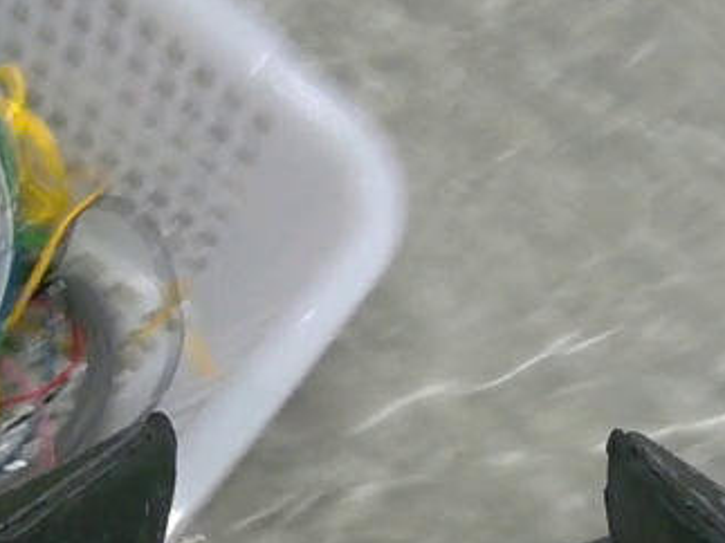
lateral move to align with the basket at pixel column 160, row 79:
7.3 centimeters to the left
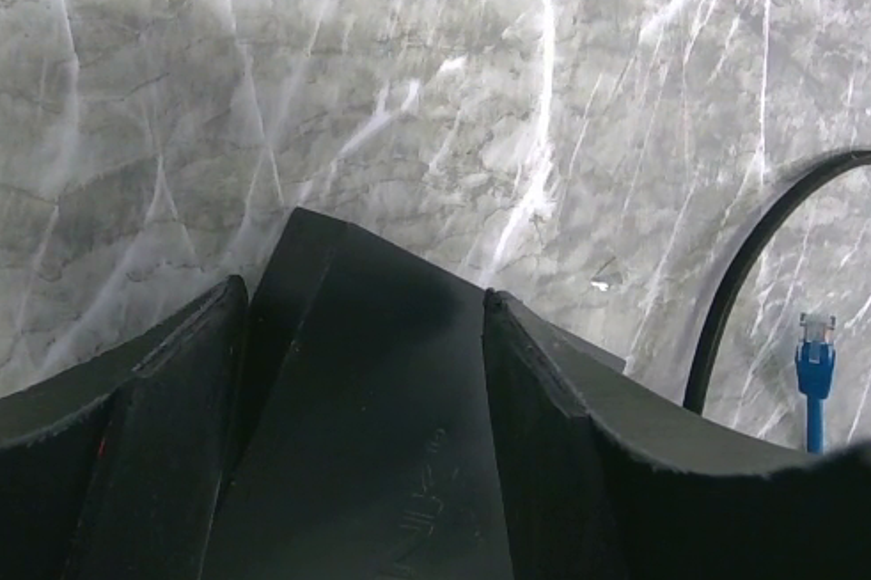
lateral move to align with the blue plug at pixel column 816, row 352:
16.7 centimeters to the right
